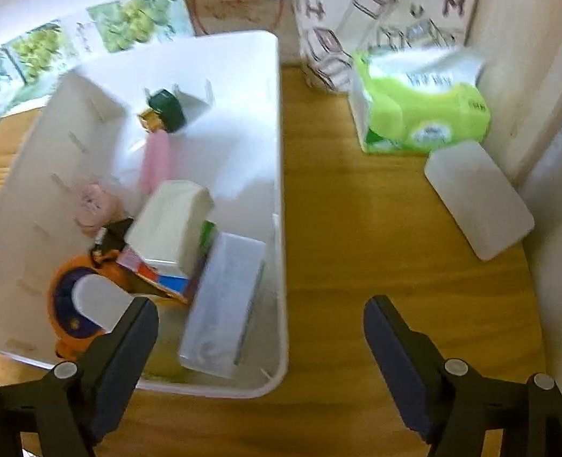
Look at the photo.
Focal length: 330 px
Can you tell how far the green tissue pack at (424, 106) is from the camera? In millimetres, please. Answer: 263 mm
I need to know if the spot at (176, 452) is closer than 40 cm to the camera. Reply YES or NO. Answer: YES
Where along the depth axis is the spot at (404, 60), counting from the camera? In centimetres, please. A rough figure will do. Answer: 29 cm
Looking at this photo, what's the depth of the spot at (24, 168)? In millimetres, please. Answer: 227 mm
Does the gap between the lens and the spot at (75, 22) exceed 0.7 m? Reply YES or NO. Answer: NO
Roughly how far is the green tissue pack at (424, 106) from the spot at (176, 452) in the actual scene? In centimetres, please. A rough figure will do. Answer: 34 cm
